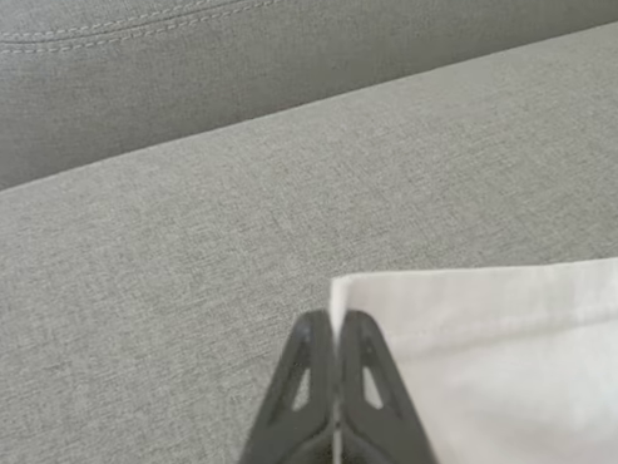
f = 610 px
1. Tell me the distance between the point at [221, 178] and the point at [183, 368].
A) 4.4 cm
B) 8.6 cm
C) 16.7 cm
B) 8.6 cm
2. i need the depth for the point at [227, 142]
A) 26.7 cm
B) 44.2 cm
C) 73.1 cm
A) 26.7 cm
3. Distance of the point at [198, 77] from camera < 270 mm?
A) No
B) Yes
A) No
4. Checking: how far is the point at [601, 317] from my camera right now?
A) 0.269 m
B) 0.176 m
B) 0.176 m
